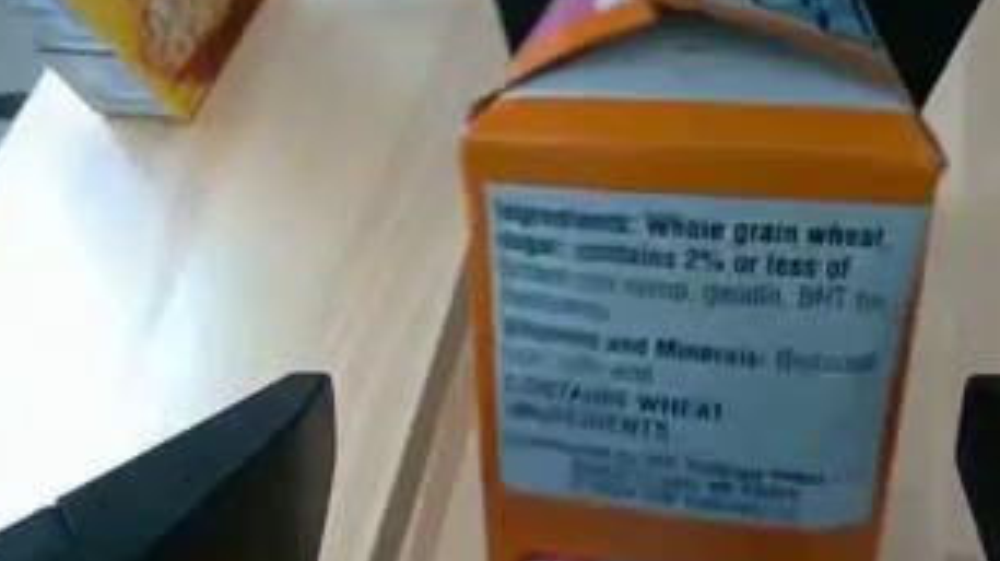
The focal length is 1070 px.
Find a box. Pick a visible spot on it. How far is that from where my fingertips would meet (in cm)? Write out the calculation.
Where the fingertips would meet: pixel (662, 428), depth ≈ 11.0 cm
Box: pixel (700, 149), depth ≈ 8.4 cm
Forward = object depth - fingertip depth = 8.4 - 11.0 = -2.6 cm
Right of the fingertips ≈ 0.1 cm
Down from the fingertips ≈ -2.6 cm
Total distance = sqrt(forward^2 + right^2 + down^2) = sqrt((-2.6)^2 + 0.1^2 + (-2.6)^2) = 3.7 cm
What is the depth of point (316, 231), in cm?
29.8
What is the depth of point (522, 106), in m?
0.09
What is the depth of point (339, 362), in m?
0.27
